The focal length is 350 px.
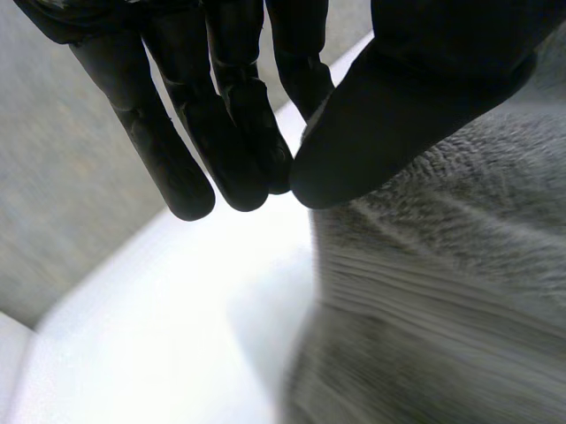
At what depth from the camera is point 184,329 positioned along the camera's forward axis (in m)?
0.37

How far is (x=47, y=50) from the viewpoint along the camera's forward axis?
1.679 ft

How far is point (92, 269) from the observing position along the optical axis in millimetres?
618

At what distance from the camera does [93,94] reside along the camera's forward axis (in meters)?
0.55

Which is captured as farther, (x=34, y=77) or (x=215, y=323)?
(x=34, y=77)

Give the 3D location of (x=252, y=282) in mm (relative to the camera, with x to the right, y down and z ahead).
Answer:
(-33, 71, 367)

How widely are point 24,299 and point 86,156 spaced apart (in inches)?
10.39

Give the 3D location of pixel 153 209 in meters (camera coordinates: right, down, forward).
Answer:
(-0.241, -0.010, 0.641)

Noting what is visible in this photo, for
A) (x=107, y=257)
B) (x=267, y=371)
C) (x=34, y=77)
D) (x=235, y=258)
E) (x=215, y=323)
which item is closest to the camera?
(x=267, y=371)

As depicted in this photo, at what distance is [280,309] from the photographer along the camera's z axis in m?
0.31

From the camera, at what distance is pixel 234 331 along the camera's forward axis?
0.33 meters

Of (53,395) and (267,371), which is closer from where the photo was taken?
(267,371)

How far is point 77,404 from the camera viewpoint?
371 millimetres

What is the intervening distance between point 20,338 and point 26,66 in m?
0.42

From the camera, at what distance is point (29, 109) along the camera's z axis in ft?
1.71

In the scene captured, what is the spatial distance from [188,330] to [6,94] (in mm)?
449

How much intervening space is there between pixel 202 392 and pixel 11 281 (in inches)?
18.58

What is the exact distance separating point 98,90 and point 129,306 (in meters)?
0.35

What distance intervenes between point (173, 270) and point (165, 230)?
135mm

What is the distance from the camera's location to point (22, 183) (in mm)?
539

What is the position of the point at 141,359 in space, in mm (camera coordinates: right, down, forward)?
(-152, 155, 368)

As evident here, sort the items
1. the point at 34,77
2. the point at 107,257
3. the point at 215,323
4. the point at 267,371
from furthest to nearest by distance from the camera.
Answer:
the point at 107,257
the point at 34,77
the point at 215,323
the point at 267,371

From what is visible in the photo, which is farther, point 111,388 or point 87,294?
point 87,294
